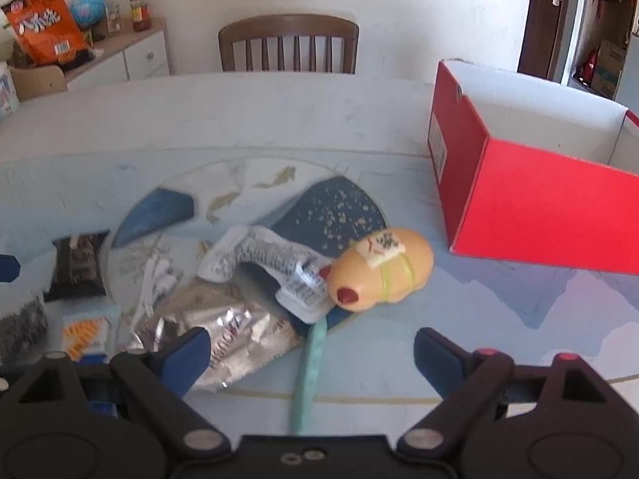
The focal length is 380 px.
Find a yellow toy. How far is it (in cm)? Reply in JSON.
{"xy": [381, 271], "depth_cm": 22.5}
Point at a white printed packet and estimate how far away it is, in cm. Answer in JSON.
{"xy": [274, 264], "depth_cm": 25.8}
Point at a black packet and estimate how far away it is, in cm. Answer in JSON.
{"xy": [78, 264], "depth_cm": 24.4}
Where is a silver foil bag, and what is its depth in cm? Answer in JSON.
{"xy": [223, 329], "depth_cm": 19.7}
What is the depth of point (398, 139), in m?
0.439
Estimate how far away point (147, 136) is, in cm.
45.3
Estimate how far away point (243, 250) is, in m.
0.273
